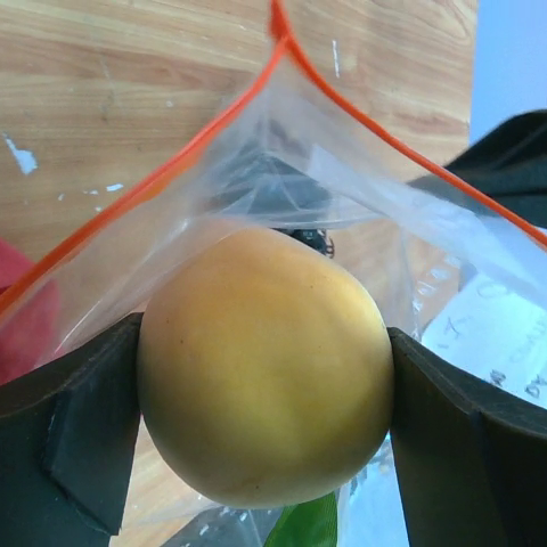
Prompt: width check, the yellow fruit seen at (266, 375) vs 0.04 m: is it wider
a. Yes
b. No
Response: a.

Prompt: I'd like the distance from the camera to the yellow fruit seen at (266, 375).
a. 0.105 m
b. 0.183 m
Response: a.

